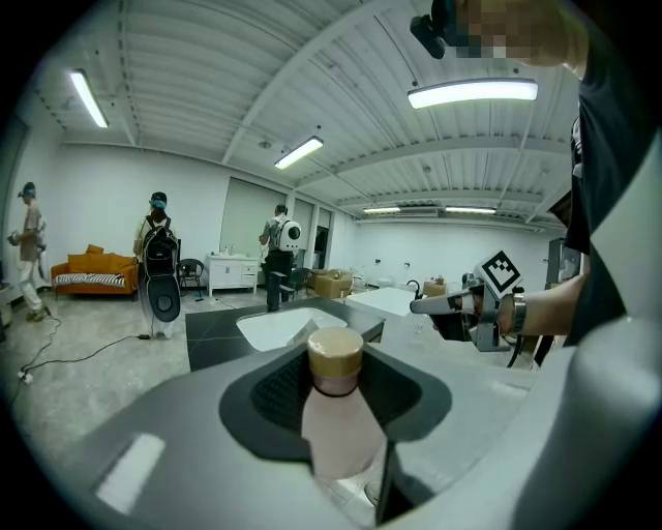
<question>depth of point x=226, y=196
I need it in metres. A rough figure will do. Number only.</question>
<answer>2.8</answer>
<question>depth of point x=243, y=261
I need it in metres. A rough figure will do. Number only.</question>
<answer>2.9</answer>
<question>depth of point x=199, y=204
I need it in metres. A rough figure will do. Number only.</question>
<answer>2.4</answer>
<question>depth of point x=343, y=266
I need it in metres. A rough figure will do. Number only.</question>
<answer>5.7</answer>
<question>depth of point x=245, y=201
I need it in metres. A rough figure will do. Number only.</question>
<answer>3.2</answer>
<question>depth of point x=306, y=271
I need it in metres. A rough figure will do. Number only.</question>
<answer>3.4</answer>
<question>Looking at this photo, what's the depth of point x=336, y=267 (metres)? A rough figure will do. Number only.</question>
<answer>5.4</answer>
